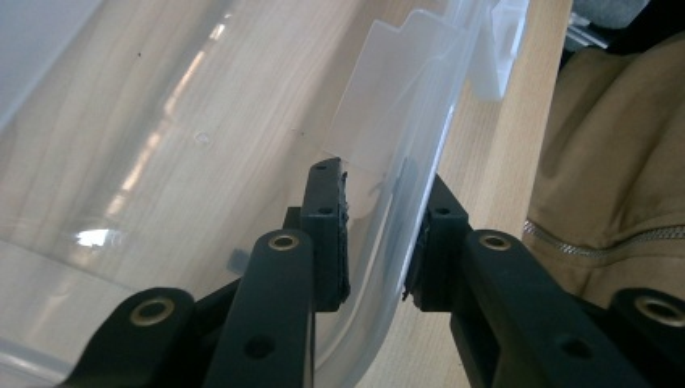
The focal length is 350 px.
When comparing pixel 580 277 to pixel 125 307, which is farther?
pixel 580 277

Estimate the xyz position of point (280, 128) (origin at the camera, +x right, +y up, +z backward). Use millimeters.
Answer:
(-31, 33, -174)

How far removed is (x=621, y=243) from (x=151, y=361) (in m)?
0.23

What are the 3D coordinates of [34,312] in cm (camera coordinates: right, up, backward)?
(-12.0, -4.6, -13.6)

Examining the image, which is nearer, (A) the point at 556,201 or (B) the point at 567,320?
(B) the point at 567,320

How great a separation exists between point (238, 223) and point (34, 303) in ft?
0.27

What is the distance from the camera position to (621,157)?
227 mm

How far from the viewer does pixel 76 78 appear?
160 mm

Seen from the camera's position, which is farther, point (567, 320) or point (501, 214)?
point (501, 214)

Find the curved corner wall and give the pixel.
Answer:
(388, 201)

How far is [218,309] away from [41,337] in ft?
0.38

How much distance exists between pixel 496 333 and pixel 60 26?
216 mm

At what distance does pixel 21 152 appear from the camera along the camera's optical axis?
148 millimetres

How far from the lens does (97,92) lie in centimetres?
16.0

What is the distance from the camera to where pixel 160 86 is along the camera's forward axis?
0.548ft

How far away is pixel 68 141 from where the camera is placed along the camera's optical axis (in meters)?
0.15

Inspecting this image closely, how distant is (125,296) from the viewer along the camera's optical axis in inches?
5.65

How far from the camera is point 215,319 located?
0.228 feet
